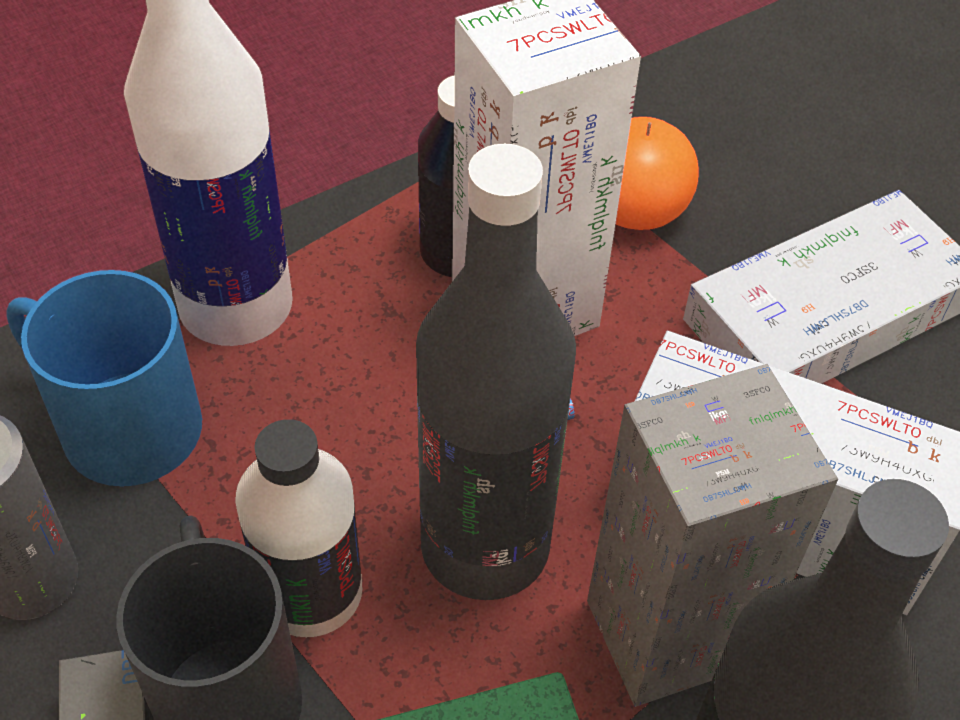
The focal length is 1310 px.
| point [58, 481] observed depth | 31 inches |
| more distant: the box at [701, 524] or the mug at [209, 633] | the mug |
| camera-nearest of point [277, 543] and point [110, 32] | point [277, 543] |
